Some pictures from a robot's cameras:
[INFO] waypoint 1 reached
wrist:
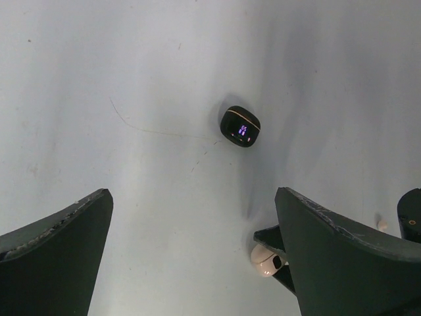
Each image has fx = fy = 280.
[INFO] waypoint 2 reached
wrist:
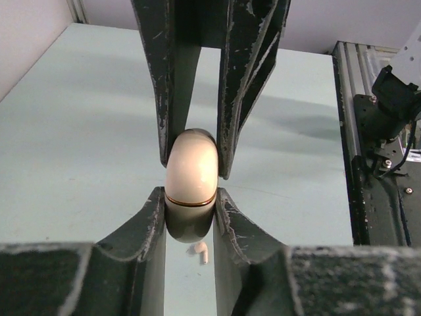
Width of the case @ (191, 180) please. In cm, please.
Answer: 2.2 cm.
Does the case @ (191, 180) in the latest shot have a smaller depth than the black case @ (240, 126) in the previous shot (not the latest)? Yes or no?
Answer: Yes.
